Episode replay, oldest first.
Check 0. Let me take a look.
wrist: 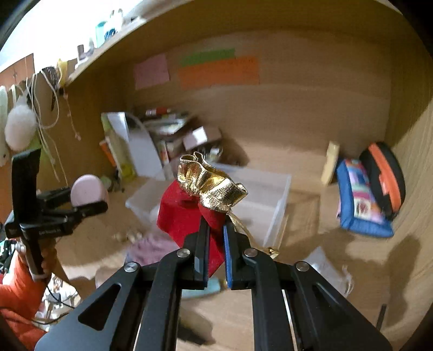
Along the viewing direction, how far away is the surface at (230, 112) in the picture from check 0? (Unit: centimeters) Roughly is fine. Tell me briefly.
It's about 39 cm away.

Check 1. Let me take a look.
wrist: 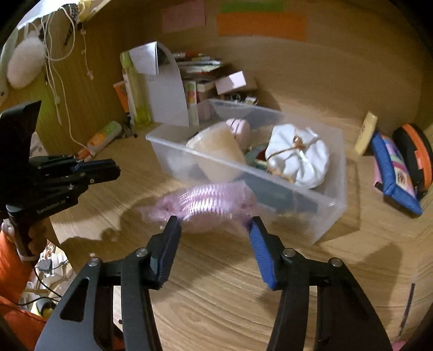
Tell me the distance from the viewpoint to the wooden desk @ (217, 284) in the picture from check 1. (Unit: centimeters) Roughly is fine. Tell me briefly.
Roughly 15 cm.

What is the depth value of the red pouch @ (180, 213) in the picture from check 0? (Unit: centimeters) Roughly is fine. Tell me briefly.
I'd estimate 12 cm.

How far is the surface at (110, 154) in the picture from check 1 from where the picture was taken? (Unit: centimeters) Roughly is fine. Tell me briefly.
It's 34 cm away.

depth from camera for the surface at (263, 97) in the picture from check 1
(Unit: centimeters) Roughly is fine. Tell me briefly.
The surface at (263, 97) in the picture from check 1 sits about 36 cm away.

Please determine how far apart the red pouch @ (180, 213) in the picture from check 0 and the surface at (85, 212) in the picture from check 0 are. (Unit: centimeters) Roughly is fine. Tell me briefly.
Roughly 15 cm in a straight line.

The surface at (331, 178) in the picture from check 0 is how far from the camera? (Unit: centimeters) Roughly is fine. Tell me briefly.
Looks like 31 cm.

